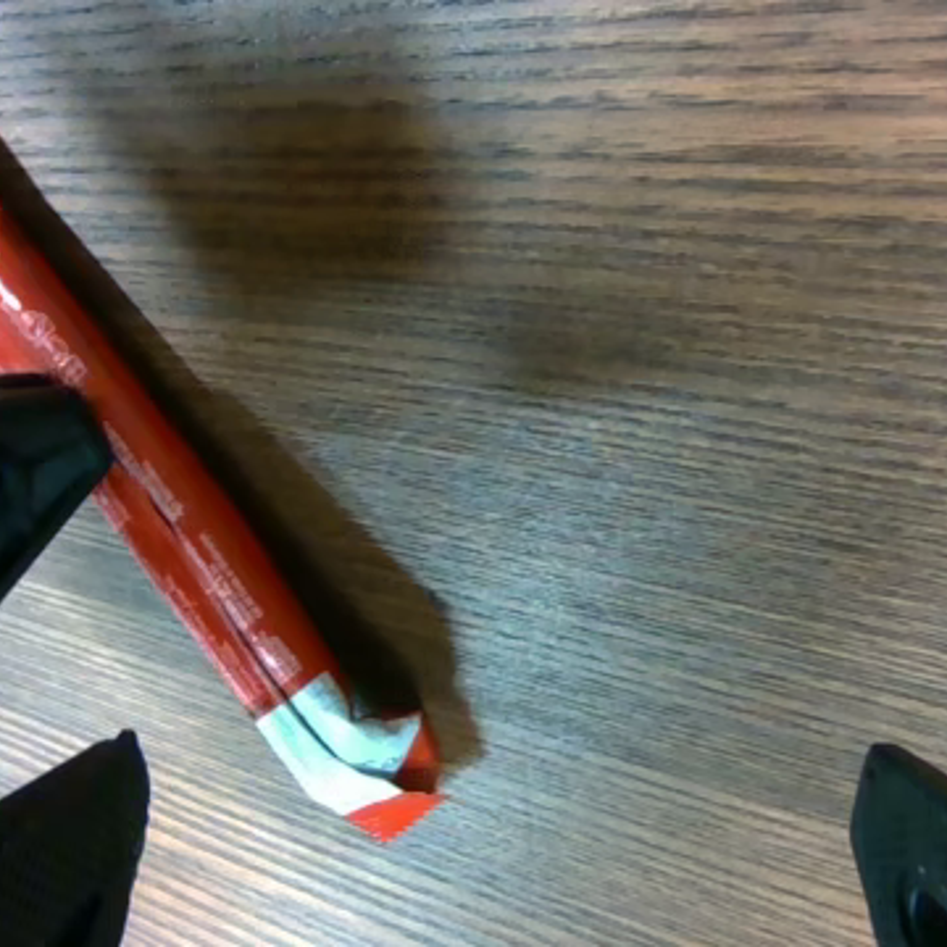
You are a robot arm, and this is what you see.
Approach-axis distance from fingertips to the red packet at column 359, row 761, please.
About 3.1 cm along the axis.

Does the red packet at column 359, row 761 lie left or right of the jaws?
Pretty sure it's left.

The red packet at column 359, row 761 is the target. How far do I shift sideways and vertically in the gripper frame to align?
You'd move 2.2 cm left and 2.7 cm down.

